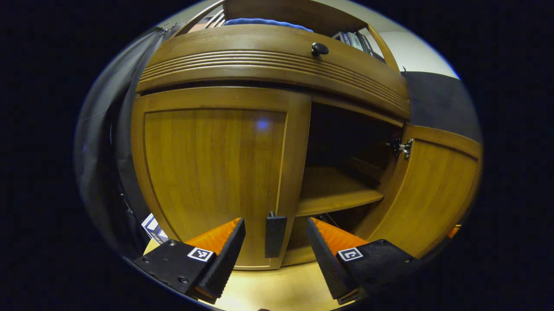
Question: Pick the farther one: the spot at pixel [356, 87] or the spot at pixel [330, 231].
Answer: the spot at pixel [356, 87]

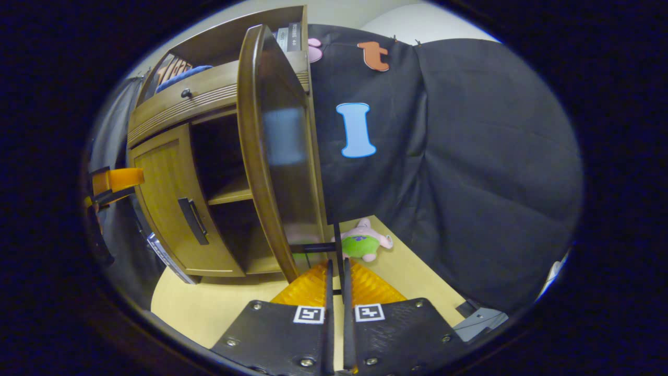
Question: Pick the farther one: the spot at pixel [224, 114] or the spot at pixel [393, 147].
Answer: the spot at pixel [393, 147]

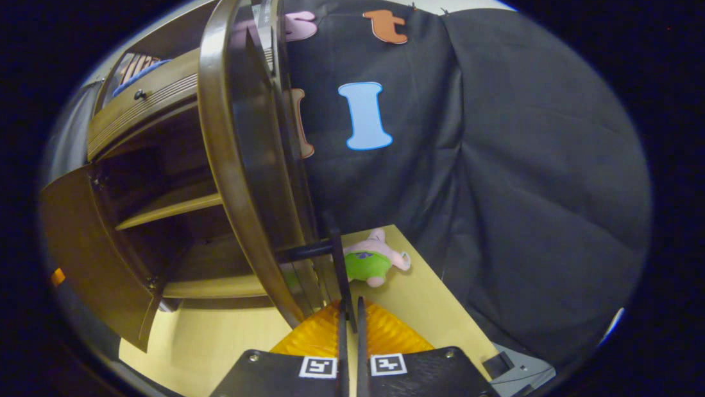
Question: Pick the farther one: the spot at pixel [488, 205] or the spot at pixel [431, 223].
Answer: the spot at pixel [431, 223]

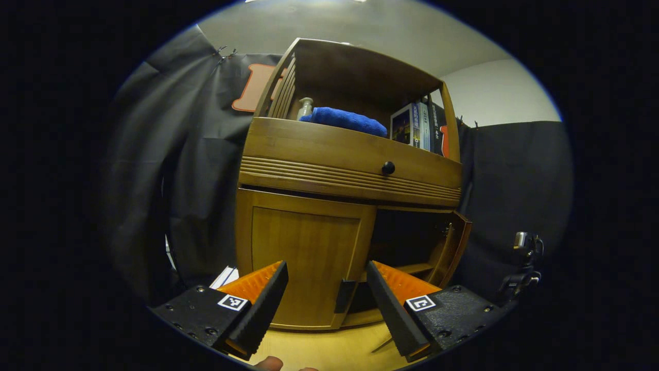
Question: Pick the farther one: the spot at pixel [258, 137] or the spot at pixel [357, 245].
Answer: the spot at pixel [357, 245]

